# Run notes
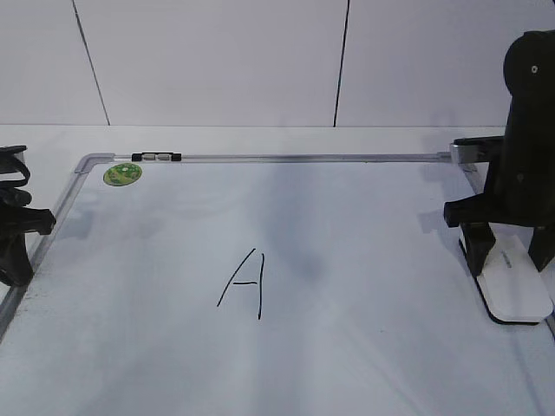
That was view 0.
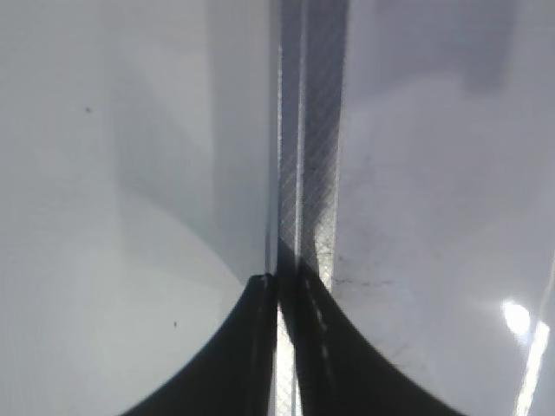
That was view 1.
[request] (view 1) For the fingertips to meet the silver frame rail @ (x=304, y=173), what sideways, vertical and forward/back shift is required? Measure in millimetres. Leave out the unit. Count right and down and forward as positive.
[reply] [+4, -40, +9]
